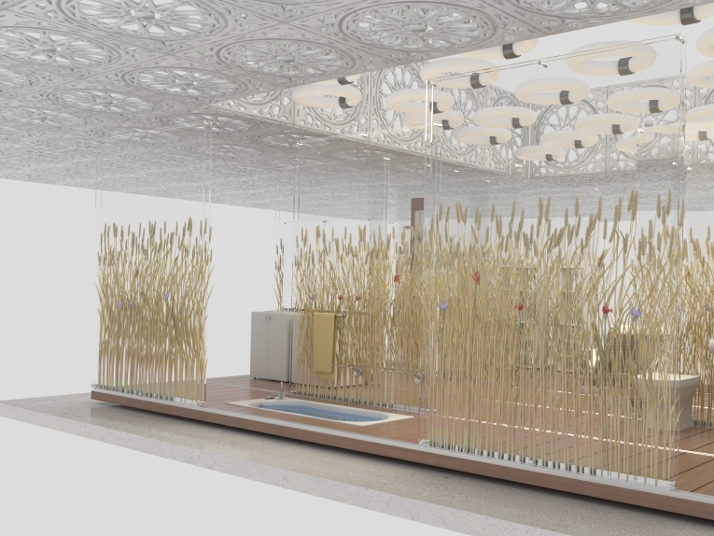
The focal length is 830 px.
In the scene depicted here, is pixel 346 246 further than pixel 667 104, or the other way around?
pixel 346 246

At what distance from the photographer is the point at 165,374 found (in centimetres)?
784

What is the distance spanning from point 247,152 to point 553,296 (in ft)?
20.2

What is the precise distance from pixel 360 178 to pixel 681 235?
375cm

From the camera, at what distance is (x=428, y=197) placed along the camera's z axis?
5867mm

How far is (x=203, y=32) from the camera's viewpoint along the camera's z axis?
554 centimetres

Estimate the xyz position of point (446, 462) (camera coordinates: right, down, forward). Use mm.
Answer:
(621, 1349, 5712)

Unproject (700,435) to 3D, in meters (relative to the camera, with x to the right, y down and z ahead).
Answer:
(2.74, 1.34, 6.57)

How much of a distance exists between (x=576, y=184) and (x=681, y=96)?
0.78 meters

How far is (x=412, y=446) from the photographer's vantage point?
233 inches

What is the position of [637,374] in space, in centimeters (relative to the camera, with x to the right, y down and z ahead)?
(164, 63, 483)

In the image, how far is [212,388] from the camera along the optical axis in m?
8.83

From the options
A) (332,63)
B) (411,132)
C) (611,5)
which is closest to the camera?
(611,5)

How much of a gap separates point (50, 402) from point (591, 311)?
6.01m

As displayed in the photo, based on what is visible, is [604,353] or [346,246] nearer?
[604,353]

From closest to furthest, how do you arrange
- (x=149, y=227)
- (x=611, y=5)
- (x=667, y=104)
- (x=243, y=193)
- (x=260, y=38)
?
1. (x=667, y=104)
2. (x=611, y=5)
3. (x=260, y=38)
4. (x=149, y=227)
5. (x=243, y=193)

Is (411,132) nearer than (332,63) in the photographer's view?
No

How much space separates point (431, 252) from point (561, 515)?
2.00m

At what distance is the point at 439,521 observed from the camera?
4.90 metres

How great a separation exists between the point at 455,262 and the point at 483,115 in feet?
3.32

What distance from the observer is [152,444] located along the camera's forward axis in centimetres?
680

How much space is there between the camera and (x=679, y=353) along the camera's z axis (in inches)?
187

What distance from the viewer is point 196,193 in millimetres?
7610
